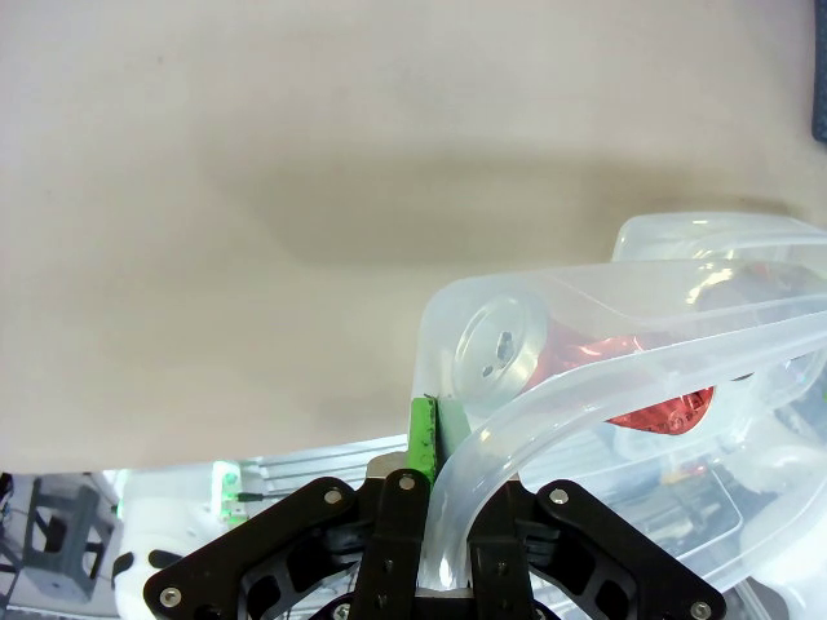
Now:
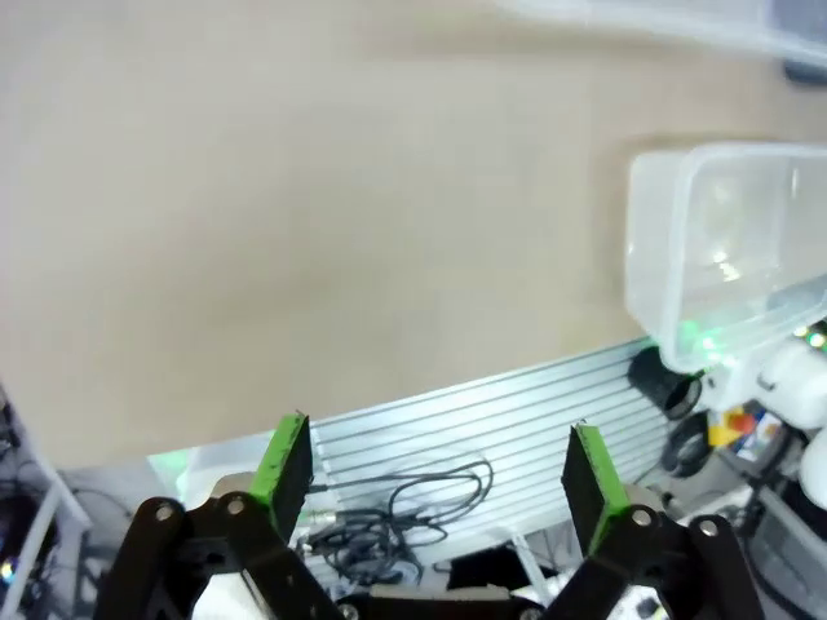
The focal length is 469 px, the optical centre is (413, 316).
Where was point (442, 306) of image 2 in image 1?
[384, 364]
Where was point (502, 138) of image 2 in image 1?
[472, 193]
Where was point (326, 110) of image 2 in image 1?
[267, 148]
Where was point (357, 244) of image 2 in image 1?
[294, 298]
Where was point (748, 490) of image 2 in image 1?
[690, 525]
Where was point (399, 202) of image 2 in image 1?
[345, 256]
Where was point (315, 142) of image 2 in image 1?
[253, 184]
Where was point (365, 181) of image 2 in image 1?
[307, 231]
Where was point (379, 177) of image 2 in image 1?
[324, 228]
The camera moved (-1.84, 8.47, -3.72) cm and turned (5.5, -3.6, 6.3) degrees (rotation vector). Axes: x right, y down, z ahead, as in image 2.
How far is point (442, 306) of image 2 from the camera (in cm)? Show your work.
Same point in image 1: (384, 364)
Lens distortion: small
With the camera's turn undone = (384, 364) rotated by (-5.5, 3.6, -6.3) degrees = (421, 411)
Parallax in y = 411 − 306 = 105 px
Pixels from centre = 411 − 316 = 95 px
Depth = (focal length × move down − pixels from centre × move ahead) / parallax = (469 × 8.47 − 95 × (-3.72)) / 105 = (3972.43 − (-353.4)) / 105 = 4325.83 / 105 = 41.2 cm
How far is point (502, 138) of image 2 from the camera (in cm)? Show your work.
Same point in image 1: (472, 193)
Lens distortion: too large to triangulate
Estimated depth ≈ 36.1 cm
